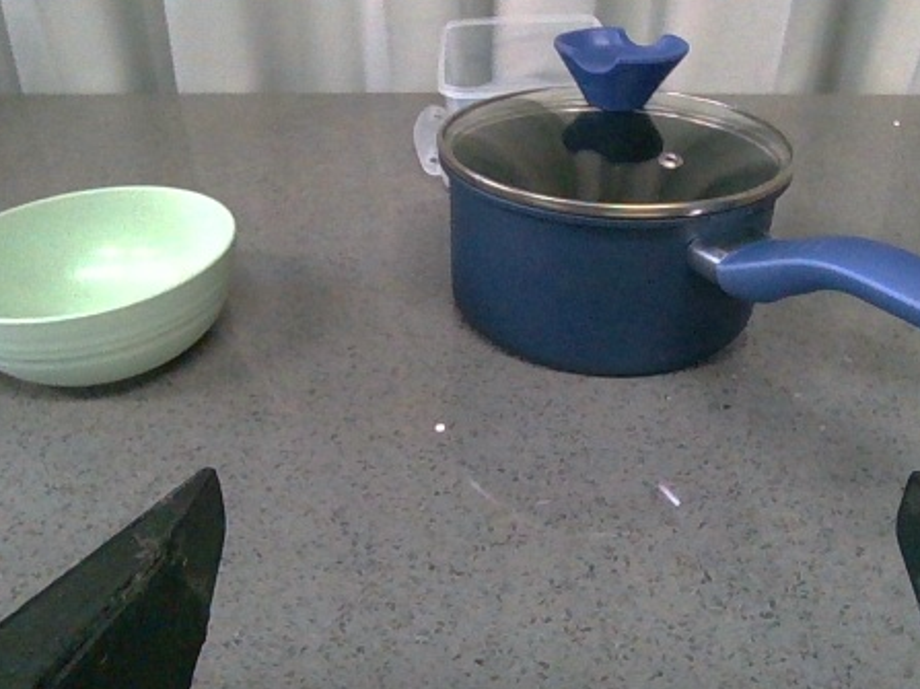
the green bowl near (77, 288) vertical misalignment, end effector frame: Down by 5 inches.
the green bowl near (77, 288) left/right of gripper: Left.
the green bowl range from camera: 17 inches.
